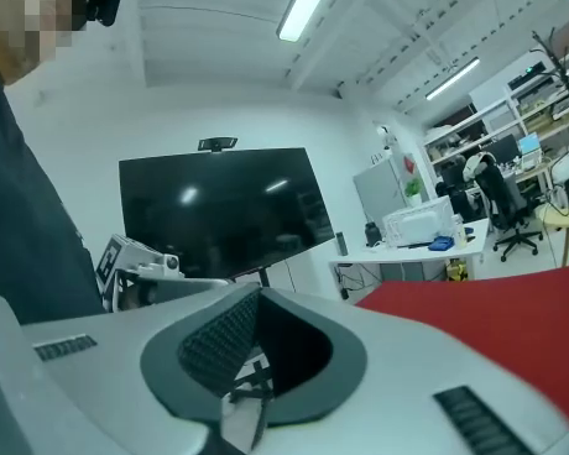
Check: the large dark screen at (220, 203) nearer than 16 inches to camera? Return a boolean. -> false
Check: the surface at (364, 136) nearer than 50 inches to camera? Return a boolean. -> false
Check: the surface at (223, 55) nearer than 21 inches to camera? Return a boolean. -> false
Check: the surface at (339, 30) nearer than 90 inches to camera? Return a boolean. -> true
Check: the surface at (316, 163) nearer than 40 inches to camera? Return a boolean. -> false
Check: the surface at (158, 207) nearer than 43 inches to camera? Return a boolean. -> true
